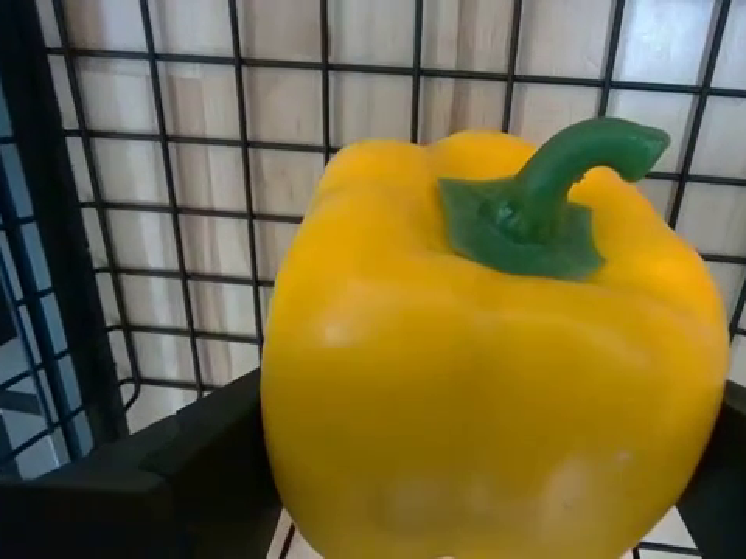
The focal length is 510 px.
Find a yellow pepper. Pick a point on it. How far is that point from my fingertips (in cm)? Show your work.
Where the fingertips would meet: at (475, 372), depth ~ 11.0 cm
Yellow pepper: at (495, 365), depth ~ 6.4 cm
Ahead = object depth - fingertip depth = 6.4 - 11.0 = -4.6 cm
Right of the fingertips ~ -0.2 cm
Down from the fingertips ~ -0.9 cm
Straight-line distance = sqrt(ahead**2 + right**2 + down**2) = sqrt((-4.6)**2 + (-0.2)**2 + (-0.9)**2) = 4.7 cm
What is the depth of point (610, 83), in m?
0.148
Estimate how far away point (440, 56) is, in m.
0.153
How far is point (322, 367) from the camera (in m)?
0.065
